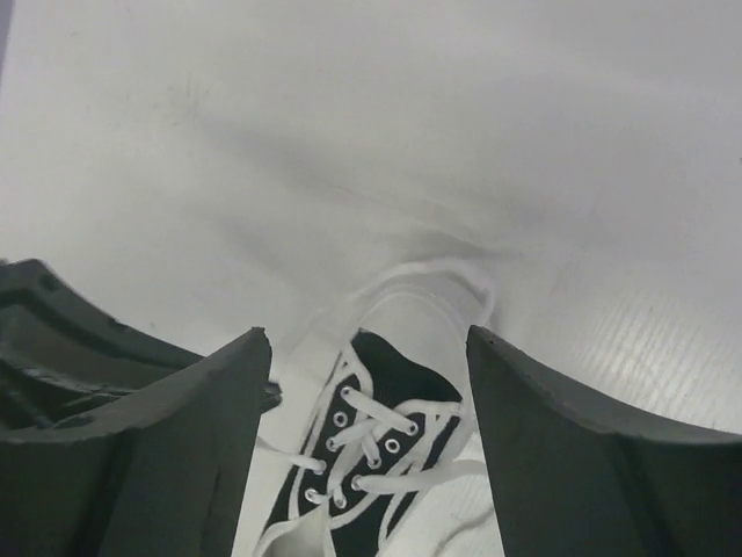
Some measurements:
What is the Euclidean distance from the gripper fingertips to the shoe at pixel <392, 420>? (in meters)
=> About 0.134 m.
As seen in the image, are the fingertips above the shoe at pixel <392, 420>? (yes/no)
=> Yes.
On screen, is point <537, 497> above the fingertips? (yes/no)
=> No.
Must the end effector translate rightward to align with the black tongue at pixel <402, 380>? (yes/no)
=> yes
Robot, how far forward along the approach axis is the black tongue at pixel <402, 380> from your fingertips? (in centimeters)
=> Around 4.3 cm forward.
